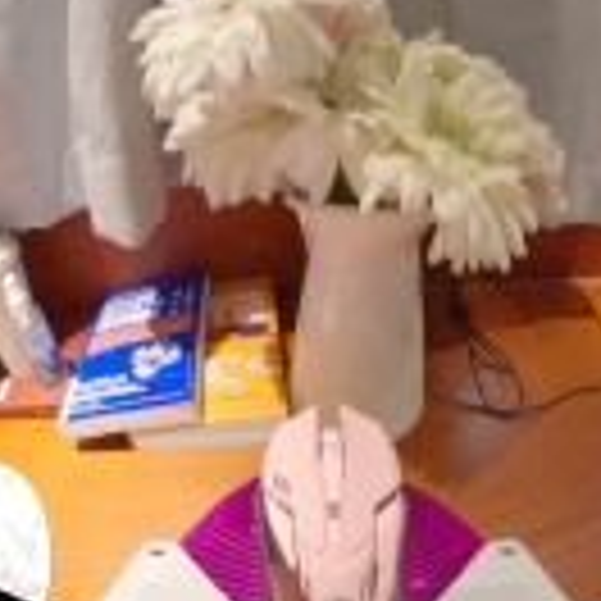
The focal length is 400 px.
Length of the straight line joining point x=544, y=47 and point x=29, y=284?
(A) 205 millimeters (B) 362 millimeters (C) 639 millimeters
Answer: (C) 639 millimeters
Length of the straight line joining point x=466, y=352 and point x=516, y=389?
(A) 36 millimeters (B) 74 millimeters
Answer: (B) 74 millimeters
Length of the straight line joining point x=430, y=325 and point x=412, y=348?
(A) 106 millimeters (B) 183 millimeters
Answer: (B) 183 millimeters
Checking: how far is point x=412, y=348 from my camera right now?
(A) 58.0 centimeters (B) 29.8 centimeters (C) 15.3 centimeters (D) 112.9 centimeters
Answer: (B) 29.8 centimeters
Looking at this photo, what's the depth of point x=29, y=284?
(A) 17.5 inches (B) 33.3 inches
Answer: (A) 17.5 inches
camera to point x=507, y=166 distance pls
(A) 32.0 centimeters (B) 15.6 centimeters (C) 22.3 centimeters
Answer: (B) 15.6 centimeters
